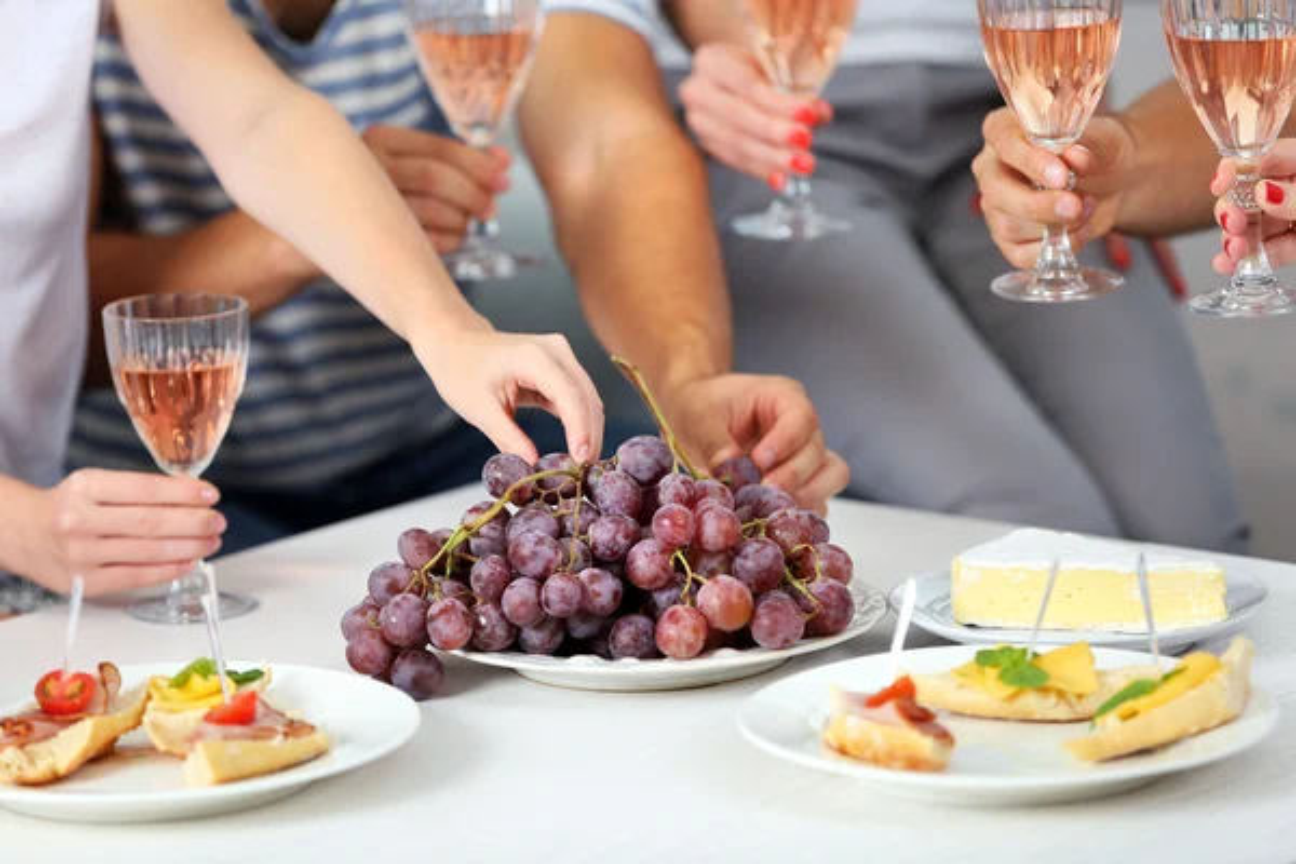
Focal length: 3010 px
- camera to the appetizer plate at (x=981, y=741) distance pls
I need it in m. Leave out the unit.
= 1.45
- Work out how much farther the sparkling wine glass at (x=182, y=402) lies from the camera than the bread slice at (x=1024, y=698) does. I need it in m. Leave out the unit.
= 0.32
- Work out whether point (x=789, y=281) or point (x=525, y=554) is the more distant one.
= point (x=789, y=281)
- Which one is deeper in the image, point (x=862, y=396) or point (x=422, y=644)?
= point (x=862, y=396)
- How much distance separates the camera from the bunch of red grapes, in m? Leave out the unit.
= 1.55
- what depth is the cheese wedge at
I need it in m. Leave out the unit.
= 1.59
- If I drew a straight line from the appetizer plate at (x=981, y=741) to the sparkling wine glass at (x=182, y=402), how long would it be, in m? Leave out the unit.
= 0.57
